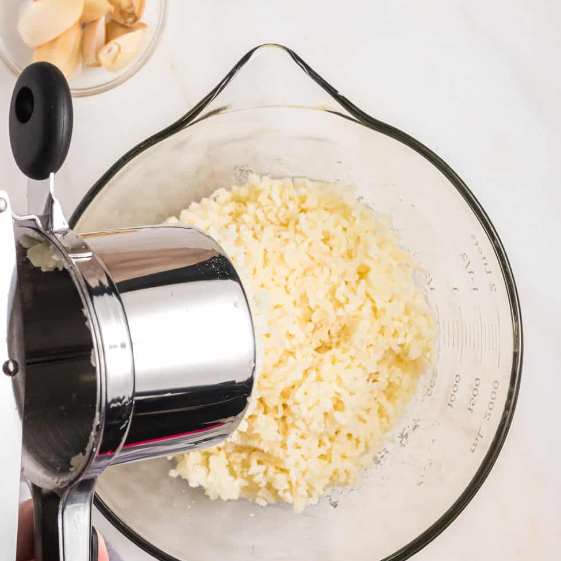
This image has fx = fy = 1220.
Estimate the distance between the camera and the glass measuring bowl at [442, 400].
Estimated at 585 millimeters.
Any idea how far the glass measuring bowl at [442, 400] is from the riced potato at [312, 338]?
73 millimeters
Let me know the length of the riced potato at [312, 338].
Around 151 millimeters long.
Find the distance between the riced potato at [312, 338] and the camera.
About 566 millimeters.
